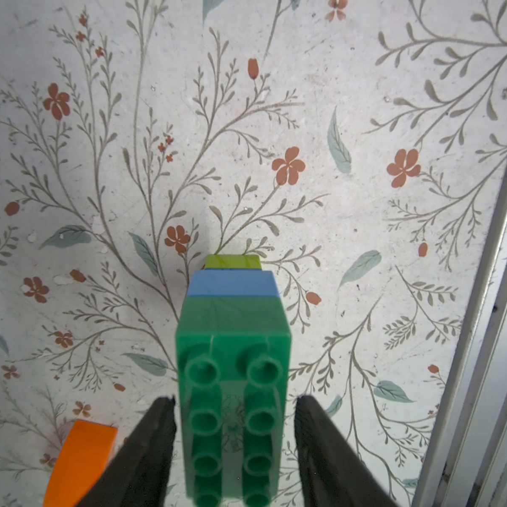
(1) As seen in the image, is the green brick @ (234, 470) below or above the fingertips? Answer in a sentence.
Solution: In the image, the green brick @ (234, 470) is below the fingertips.
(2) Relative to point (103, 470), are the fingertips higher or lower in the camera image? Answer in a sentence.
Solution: In the camera image, the fingertips appear higher than point (103, 470).
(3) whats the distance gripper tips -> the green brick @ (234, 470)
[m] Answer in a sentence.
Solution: The straight-line distance between the gripper tips and the green brick @ (234, 470) is 0.017 meters.
